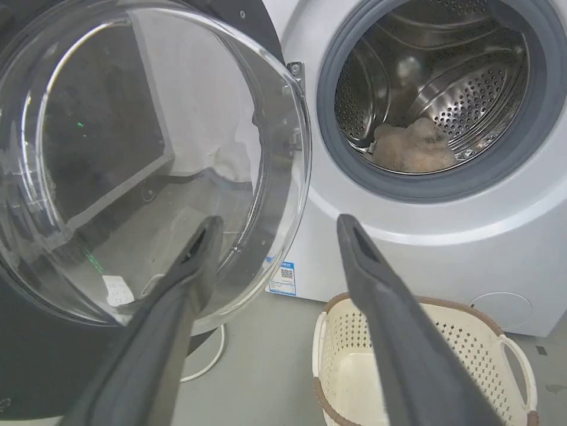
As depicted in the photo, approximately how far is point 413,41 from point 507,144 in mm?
389

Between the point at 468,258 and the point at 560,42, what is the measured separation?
1.141ft

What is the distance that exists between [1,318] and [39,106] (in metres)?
0.141

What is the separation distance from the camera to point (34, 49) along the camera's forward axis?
0.170m

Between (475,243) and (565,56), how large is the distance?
0.975ft

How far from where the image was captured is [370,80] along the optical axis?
75.3 centimetres

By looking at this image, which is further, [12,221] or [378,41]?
[378,41]

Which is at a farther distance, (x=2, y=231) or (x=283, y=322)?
(x=283, y=322)

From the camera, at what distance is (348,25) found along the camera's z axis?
0.393 m

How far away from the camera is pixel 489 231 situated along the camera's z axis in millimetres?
484

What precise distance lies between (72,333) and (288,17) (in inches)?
17.38

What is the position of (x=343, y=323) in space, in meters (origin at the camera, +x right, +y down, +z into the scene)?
(0.118, 0.219, 0.575)

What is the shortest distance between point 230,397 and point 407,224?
1.550 feet

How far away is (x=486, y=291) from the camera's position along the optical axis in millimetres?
544

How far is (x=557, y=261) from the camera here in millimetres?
470

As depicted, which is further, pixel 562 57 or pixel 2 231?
pixel 562 57

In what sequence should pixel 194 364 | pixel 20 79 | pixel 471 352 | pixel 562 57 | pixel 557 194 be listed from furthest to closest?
pixel 194 364, pixel 471 352, pixel 557 194, pixel 562 57, pixel 20 79

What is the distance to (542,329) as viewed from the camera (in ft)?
1.826

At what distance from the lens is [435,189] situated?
0.488 m

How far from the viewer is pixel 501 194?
0.458 metres

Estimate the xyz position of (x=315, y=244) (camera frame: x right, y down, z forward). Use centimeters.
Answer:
(6.5, 6.5, 60.0)

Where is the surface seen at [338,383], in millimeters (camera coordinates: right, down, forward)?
(106, 329, 558)

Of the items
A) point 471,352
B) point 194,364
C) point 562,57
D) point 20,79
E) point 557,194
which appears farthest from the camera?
point 194,364
